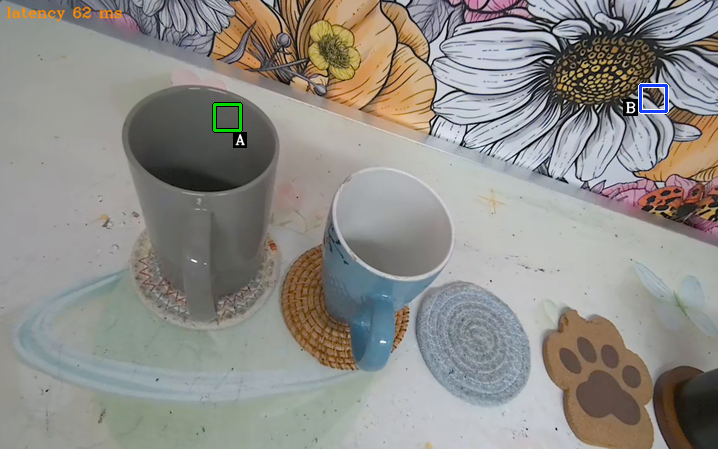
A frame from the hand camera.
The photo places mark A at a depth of 267mm.
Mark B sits 444mm from the camera.
